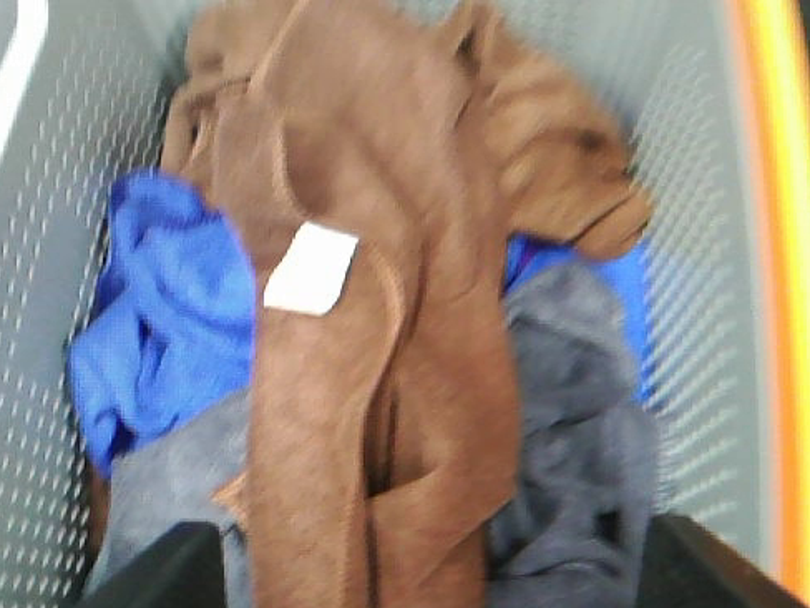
Input: Which direction, left or right, would you tug the blue cloth at (168,348) to get it farther from the middle of the image?
Output: left
Input: If the hand sits mid-frame, which side of it, left or right, has more room to spare because of the grey basket at (35,98)?
Output: right
